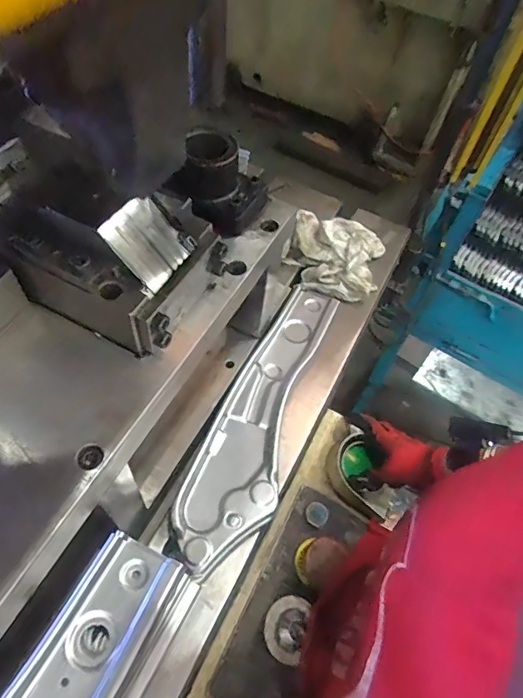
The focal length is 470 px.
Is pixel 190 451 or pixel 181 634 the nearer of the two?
pixel 181 634

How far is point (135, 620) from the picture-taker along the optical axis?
407 mm

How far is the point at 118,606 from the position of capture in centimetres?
41.7

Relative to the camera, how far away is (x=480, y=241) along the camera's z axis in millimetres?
1109

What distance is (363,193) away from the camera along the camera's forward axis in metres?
2.27

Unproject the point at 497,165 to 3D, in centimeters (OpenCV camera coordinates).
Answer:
(48.3, -37.6, 95.4)

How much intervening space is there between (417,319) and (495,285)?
0.26 m

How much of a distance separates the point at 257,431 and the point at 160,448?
12.7cm

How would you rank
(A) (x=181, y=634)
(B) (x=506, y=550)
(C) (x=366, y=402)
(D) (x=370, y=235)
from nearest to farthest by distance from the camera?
(B) (x=506, y=550)
(A) (x=181, y=634)
(D) (x=370, y=235)
(C) (x=366, y=402)

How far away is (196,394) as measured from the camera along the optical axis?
0.62 meters

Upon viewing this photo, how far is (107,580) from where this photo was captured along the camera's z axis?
1.401ft

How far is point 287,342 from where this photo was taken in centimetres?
70.3

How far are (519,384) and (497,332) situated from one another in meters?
0.17

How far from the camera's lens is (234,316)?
67.5cm

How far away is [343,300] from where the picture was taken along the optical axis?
0.78m

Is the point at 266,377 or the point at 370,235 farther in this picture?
the point at 370,235

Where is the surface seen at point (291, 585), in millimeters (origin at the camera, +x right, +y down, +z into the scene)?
(37, 285, 560)

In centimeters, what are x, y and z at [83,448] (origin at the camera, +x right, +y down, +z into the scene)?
(-14.4, 8.0, 37.7)

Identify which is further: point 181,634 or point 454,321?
point 454,321

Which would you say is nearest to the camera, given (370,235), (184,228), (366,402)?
(184,228)

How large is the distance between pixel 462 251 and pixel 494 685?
1.11 metres

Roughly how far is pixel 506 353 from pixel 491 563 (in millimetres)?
969

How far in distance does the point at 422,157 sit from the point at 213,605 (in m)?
2.36
